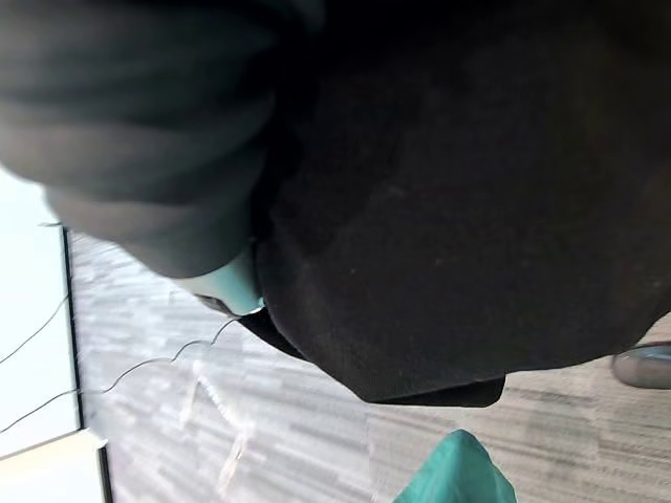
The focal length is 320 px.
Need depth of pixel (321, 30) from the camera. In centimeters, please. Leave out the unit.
7.6
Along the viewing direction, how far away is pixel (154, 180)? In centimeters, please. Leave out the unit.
6.2
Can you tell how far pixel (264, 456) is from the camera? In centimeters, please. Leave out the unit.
100.4
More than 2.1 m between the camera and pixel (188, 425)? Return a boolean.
false
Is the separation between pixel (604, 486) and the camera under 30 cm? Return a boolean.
false
